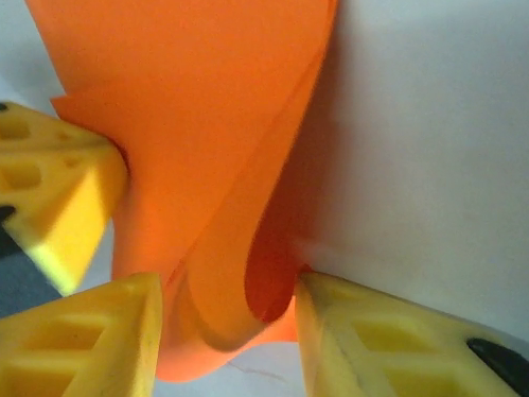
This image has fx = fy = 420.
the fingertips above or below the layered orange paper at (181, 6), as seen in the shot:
below
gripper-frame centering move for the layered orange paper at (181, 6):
1.0 cm to the left, 5.9 cm up
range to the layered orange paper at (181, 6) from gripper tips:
6.3 cm
